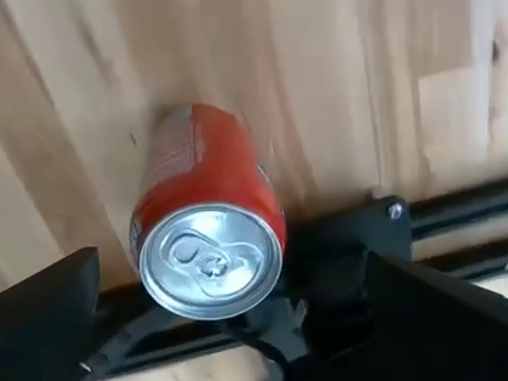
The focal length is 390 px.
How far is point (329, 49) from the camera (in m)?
0.23
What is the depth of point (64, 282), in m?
0.08
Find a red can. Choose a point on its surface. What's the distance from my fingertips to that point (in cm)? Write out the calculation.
Where the fingertips would meet: pixel (243, 263), depth ≈ 10.9 cm
Red can: pixel (207, 226), depth ≈ 14.2 cm
Ahead = object depth - fingertip depth = 14.2 - 10.9 = 3.3 cm
Right of the fingertips ≈ -1.0 cm
Down from the fingertips ≈ -0.8 cm
Distance = √(ahead² + right² + down²) = √(3.3² + (-1.0)² + (-0.8)²) = 3.5 cm
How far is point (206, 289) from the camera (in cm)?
15.3
